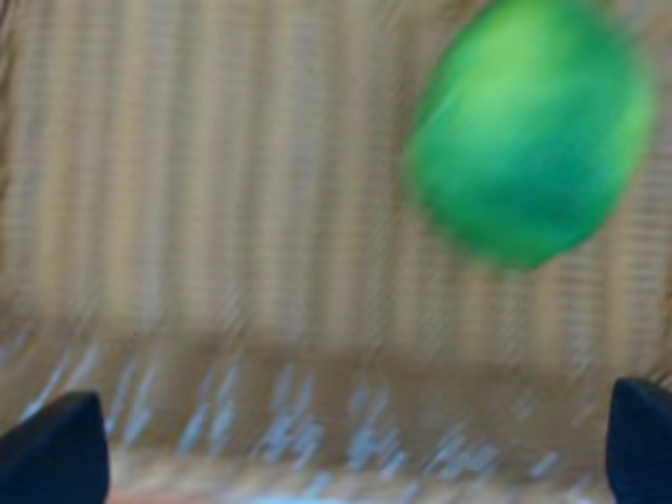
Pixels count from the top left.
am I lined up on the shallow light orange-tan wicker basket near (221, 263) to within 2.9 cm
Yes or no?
no

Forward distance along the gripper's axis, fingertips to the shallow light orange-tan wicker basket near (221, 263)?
approx. 4.7 in

